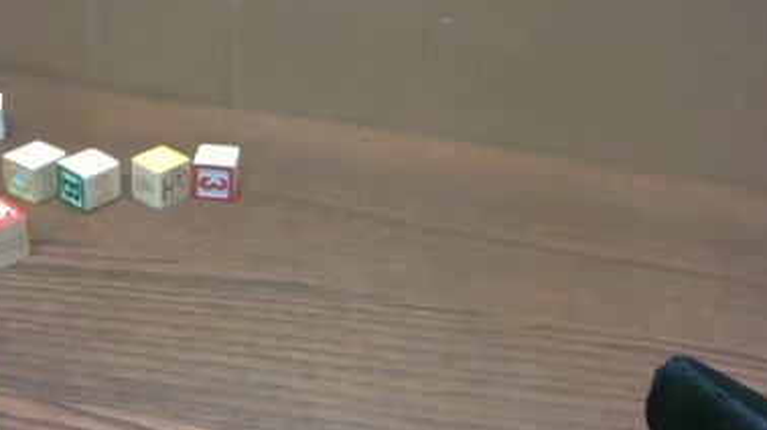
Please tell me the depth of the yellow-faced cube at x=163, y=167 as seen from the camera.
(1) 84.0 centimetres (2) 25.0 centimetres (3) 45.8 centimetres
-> (3) 45.8 centimetres
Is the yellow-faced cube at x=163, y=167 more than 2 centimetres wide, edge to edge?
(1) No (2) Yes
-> (2) Yes
